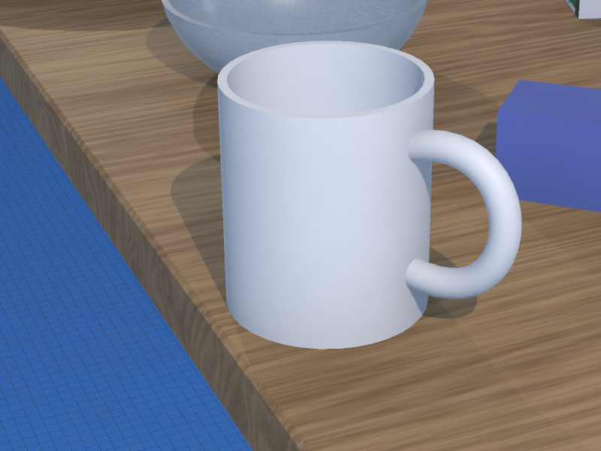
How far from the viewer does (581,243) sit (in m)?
0.529

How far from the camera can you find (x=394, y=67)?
0.482 m

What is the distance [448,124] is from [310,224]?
7.85 inches

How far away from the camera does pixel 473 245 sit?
20.84 inches

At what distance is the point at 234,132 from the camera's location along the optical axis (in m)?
0.449

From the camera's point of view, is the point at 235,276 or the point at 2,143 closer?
the point at 235,276

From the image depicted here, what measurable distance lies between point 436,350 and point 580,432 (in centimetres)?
6.0

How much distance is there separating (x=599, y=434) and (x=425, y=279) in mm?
76

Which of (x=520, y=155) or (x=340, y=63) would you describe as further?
(x=520, y=155)

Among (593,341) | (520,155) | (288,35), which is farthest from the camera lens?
(288,35)

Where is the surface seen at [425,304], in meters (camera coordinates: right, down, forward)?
(0.042, 0.026, 0.487)

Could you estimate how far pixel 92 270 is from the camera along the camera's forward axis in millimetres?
2455

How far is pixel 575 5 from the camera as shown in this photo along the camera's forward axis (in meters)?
0.759

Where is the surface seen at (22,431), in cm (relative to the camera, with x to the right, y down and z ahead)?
(-38.9, 28.9, 203.3)

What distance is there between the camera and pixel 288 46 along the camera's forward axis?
0.487 m

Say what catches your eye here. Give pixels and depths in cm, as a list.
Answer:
- mug (343, 194): 44.2 cm

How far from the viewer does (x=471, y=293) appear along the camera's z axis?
0.455 metres

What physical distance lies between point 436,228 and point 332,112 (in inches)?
2.76
